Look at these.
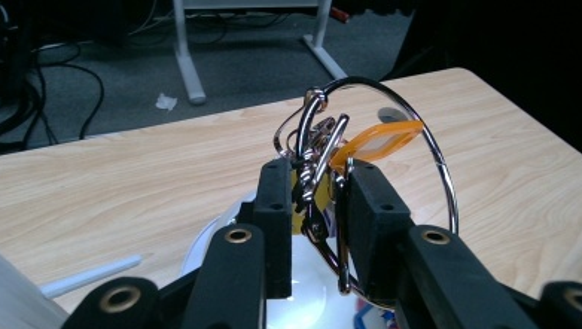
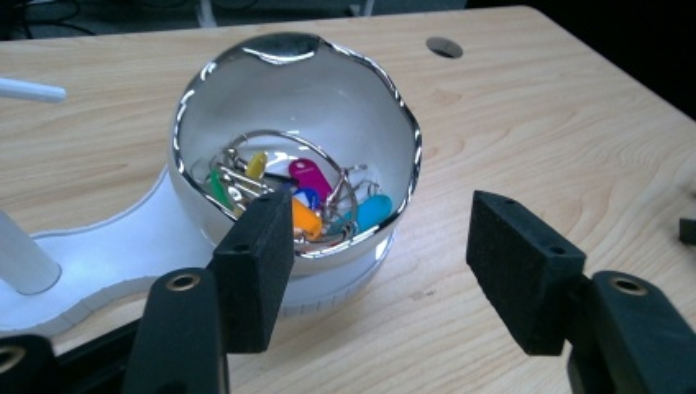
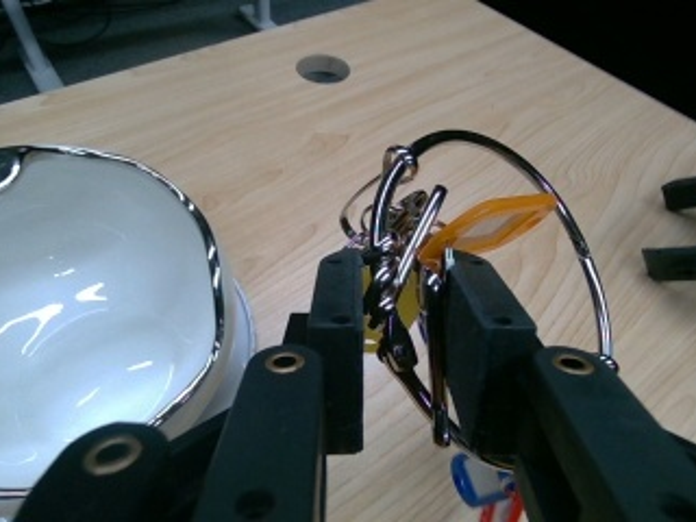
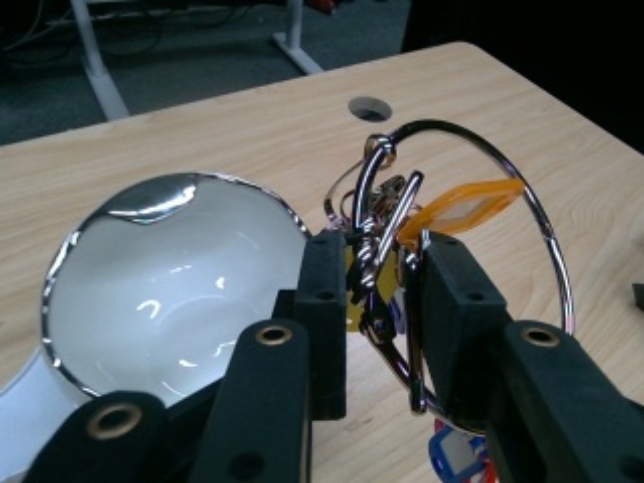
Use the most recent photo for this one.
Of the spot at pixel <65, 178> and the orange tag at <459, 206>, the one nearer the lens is the orange tag at <459, 206>.
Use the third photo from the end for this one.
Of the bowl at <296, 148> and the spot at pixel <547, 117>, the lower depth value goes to the bowl at <296, 148>.
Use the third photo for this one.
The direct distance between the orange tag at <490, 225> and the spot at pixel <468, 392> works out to 5.6 cm.
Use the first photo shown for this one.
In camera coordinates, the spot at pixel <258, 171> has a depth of 39.0 cm.
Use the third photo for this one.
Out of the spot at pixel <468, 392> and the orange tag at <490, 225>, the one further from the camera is the orange tag at <490, 225>.
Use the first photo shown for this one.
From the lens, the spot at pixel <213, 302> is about 5.2 cm away.
